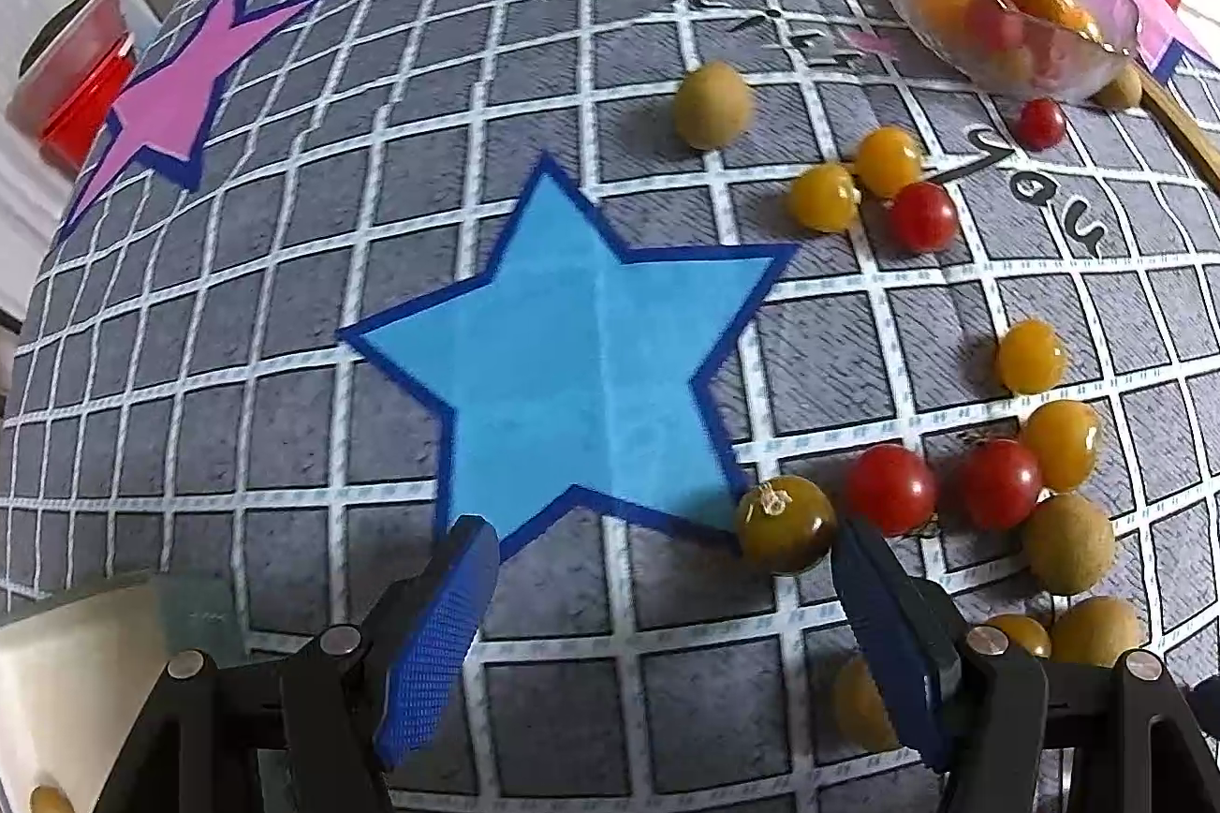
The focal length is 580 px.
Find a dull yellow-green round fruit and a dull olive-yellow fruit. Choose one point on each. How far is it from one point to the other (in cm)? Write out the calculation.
Dull yellow-green round fruit: at (1066, 533), depth ≈ 11.2 cm
Dull olive-yellow fruit: at (786, 520), depth ≈ 12.1 cm
Gap in the image plane ≈ 7.2 cm
Depth gap = 12.1 - 11.2 = 0.9 cm
Distance = sqrt(gap in the image plane^2 + depth gap^2) = sqrt(7.2^2 + 0.9^2) = 7.3 cm
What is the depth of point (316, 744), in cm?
5.1
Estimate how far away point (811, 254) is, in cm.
16.2
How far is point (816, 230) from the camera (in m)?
0.165
